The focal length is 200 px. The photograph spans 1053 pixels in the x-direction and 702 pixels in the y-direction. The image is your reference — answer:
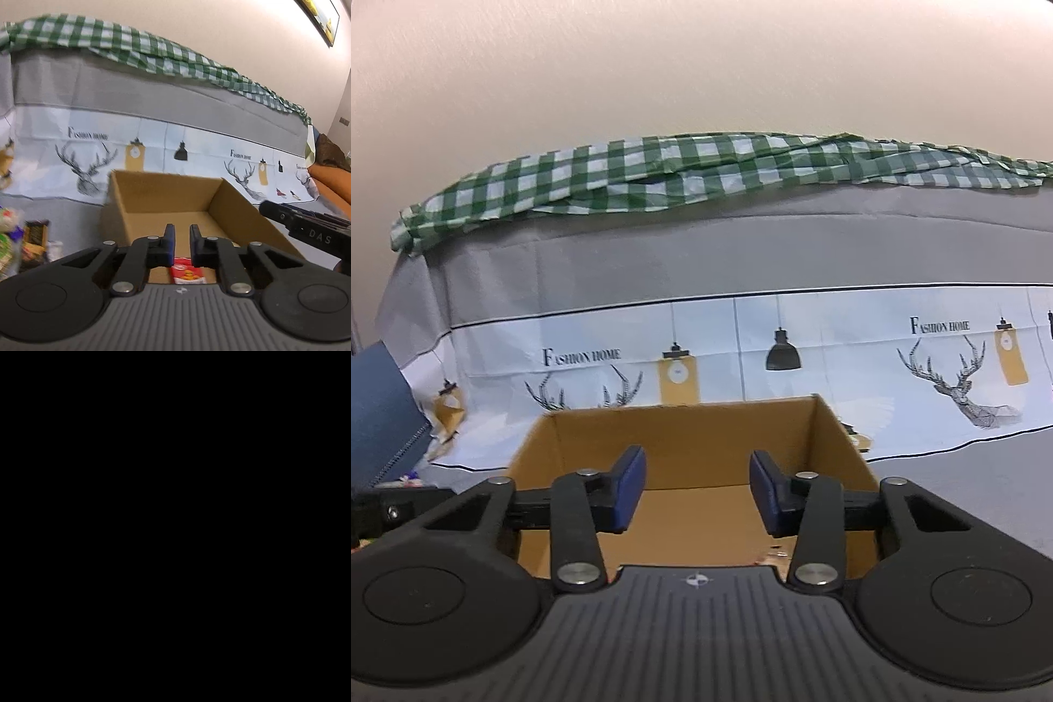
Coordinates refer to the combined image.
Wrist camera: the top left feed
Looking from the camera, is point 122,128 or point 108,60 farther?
point 122,128

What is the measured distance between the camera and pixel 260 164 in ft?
2.988

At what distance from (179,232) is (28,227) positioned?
0.314 meters

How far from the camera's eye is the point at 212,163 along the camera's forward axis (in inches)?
30.54

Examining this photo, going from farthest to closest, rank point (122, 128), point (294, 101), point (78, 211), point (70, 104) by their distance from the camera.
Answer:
point (294, 101), point (122, 128), point (70, 104), point (78, 211)

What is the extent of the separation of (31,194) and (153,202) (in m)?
0.290

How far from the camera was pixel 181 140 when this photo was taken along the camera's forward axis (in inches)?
27.47

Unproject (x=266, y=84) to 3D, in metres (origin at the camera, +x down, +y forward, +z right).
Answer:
(-0.515, 0.965, 0.503)

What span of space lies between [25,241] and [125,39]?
1.880ft

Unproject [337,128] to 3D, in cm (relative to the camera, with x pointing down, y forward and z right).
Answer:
(-72.9, 222.2, 242.8)

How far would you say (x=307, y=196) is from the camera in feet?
3.387

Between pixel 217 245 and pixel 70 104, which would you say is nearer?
pixel 217 245

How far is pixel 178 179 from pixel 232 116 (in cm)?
49.1

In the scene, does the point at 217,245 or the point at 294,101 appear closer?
the point at 217,245

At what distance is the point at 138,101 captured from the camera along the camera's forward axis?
586 millimetres

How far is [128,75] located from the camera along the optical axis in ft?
1.764

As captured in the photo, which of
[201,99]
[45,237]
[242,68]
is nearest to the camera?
[45,237]

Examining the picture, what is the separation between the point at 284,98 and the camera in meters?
1.077

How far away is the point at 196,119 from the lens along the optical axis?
0.707 meters

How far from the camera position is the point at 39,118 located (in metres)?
0.435

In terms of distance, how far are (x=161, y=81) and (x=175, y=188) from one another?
0.365 m

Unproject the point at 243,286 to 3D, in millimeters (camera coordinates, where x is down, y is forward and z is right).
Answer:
(38, 58, 23)

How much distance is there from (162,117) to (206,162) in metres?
0.244
